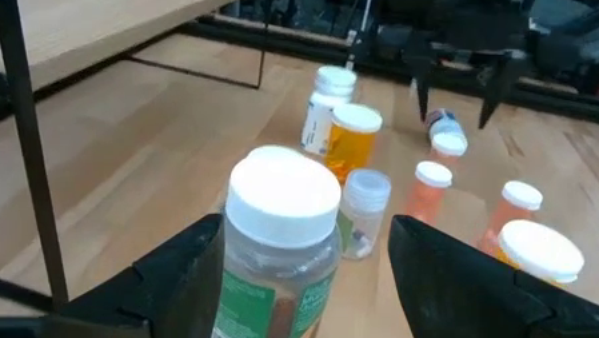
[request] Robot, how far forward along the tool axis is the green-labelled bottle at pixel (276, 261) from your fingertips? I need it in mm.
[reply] approx. 62mm
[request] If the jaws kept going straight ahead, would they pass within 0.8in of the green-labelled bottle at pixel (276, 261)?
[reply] no
